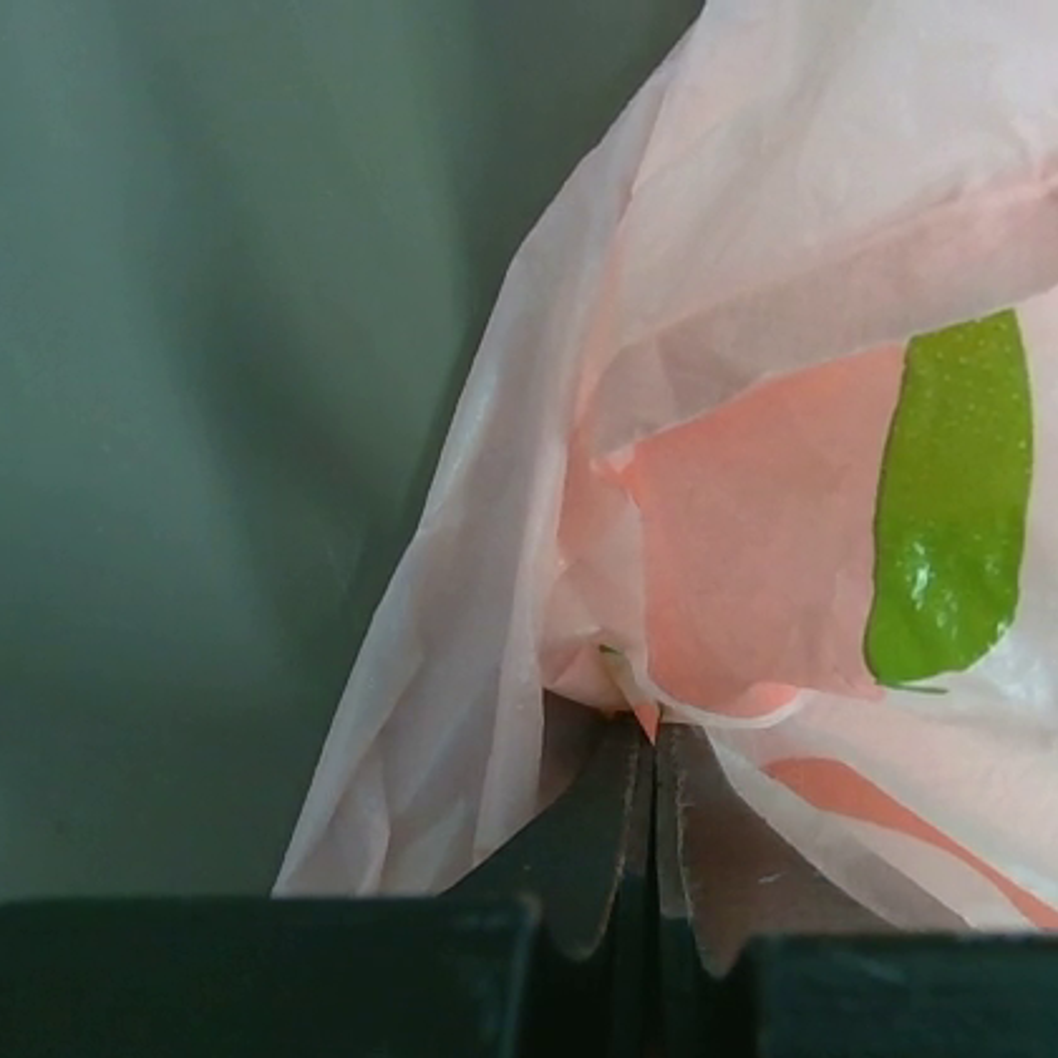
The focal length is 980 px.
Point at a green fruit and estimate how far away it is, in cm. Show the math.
Location: (955, 464)
Edges: (934, 673), (972, 323)
Apparent size = √((972 − 934)² + (673 − 323)²) = 352 px
Real size ≈ 5.6 cm
Distance from the camera = focal length × real size / apparent size = 980 × 5.6 / 352 = 15.6 cm
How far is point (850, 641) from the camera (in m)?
0.159
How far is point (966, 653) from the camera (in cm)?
16.4
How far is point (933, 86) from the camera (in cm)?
14.5
